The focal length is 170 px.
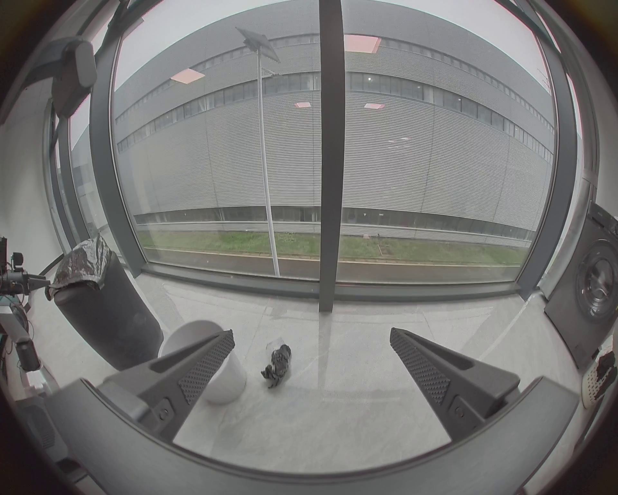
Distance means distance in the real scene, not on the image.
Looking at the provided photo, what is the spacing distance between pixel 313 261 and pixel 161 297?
37.89 inches

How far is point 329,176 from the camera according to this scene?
469mm

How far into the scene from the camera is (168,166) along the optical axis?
66.6cm

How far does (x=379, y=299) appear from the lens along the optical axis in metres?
0.784

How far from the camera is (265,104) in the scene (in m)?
0.513

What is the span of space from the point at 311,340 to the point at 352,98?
956mm

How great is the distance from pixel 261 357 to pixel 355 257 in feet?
1.988

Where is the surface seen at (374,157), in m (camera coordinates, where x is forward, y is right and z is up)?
(0.573, 0.253, 0.350)

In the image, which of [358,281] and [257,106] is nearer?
[257,106]

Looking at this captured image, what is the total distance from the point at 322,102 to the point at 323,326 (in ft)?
2.667

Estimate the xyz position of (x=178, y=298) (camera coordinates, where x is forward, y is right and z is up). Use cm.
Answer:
(80.8, -76.6, -29.6)

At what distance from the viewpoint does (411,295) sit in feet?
2.488

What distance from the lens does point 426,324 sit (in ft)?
2.112

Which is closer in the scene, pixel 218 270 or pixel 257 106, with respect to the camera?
pixel 257 106

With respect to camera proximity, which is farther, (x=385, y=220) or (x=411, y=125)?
(x=385, y=220)

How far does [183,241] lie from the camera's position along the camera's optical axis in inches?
34.89

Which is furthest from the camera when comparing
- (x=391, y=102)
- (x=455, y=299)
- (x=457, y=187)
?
(x=455, y=299)

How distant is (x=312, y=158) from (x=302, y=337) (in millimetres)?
722

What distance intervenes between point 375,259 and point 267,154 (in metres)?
0.677

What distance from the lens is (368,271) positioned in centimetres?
81.7

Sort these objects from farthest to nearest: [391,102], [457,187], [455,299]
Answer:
[455,299]
[457,187]
[391,102]

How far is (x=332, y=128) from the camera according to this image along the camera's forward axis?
1.333 ft

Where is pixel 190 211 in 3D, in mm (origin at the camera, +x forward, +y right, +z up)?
(782, -638, 197)
